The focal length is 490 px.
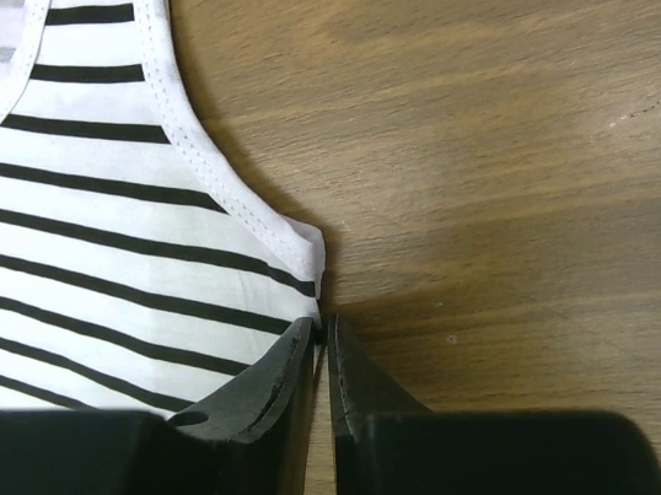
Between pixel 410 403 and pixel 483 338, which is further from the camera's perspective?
pixel 483 338

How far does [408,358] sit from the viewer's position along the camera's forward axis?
144 mm

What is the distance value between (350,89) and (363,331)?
7.1 cm

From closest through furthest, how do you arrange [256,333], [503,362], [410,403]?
[410,403] < [503,362] < [256,333]

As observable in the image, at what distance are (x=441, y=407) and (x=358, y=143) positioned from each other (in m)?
0.08

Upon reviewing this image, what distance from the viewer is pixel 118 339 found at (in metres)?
0.18

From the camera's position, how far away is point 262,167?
0.15 m

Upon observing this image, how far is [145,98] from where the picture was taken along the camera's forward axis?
157 mm

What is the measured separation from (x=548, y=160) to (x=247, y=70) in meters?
0.09

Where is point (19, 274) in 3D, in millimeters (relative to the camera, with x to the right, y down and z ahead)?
(-123, 11, 192)

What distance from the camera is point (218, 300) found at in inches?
6.34

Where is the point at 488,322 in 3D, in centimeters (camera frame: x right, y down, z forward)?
(4.4, 2.1, 13.4)

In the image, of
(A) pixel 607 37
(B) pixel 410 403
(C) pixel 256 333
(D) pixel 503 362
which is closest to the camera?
(B) pixel 410 403

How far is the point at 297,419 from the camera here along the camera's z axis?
0.382ft

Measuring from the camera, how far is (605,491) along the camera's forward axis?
1.16 inches

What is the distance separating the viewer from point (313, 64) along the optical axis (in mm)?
139

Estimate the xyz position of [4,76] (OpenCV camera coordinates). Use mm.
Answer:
(-117, -61, 177)

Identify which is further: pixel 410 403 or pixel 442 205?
pixel 442 205

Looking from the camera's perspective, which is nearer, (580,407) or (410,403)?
(410,403)

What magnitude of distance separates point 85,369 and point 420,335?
13.3 centimetres

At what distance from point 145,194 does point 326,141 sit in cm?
6.6

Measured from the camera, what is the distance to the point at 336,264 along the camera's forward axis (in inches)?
5.79

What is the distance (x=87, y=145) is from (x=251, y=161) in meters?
0.06
